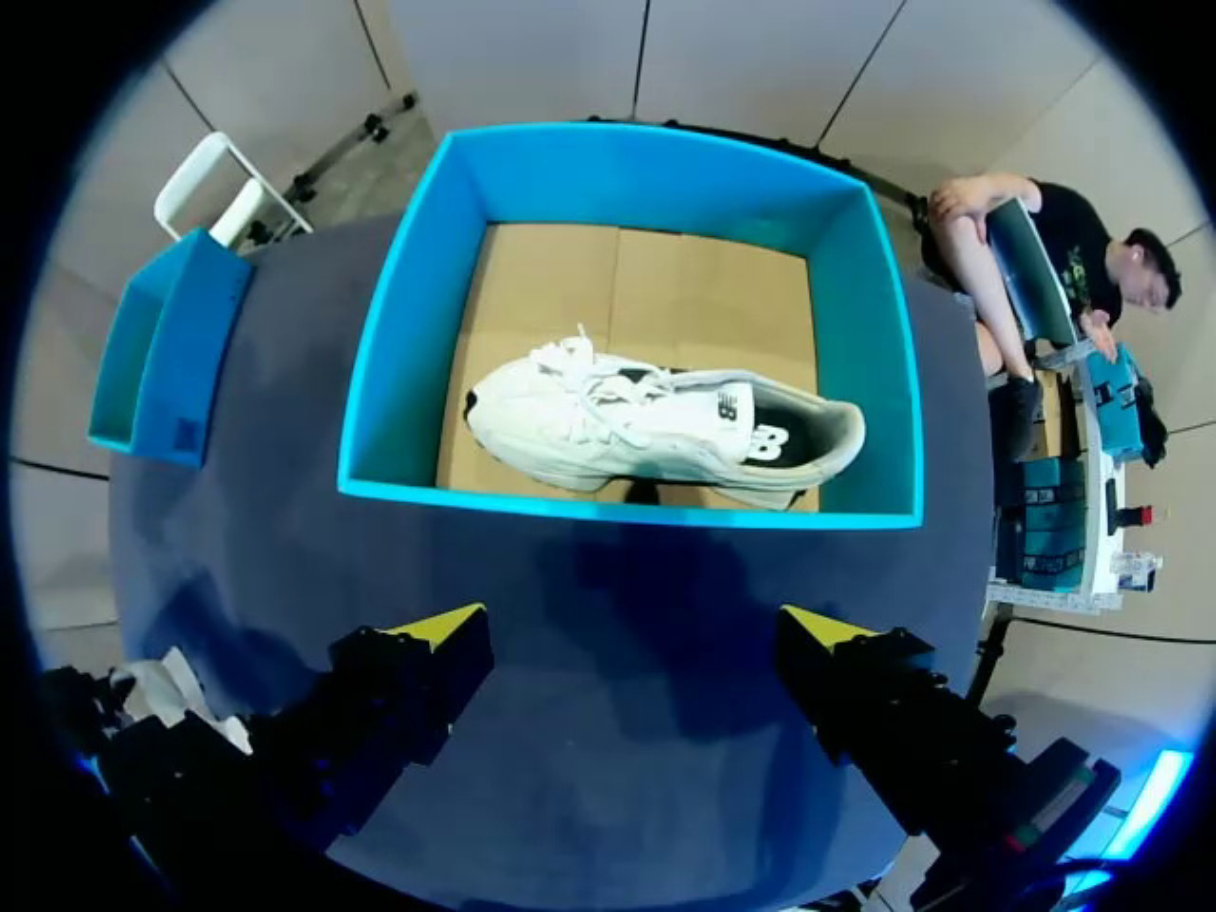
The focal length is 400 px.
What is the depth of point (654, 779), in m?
0.315
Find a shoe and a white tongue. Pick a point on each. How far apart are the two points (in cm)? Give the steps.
Shoe: at (576, 417), depth ≈ 26.0 cm
White tongue: at (715, 417), depth ≈ 24.4 cm
Offset across the image ≈ 8.8 cm
Depth offset = 26.0 - 24.4 = 1.6 cm
Straight-line distance = √(offset across the image² + depth offset²) = √(8.8² + 1.6²) = 8.9 cm
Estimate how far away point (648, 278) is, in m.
0.362
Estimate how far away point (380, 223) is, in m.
0.353
